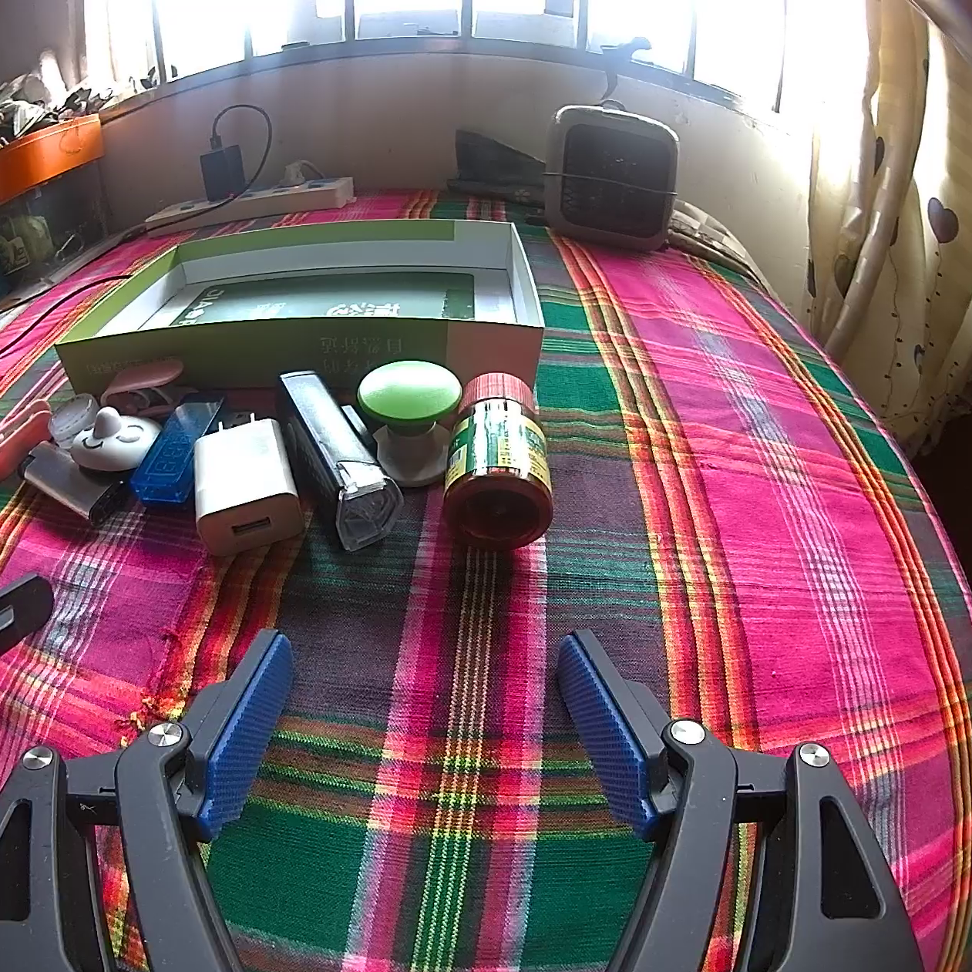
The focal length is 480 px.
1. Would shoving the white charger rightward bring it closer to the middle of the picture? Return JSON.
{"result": "yes"}
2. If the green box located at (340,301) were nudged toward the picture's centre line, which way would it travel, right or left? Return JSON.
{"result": "right"}
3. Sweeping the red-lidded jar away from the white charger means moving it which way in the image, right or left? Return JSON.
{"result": "right"}
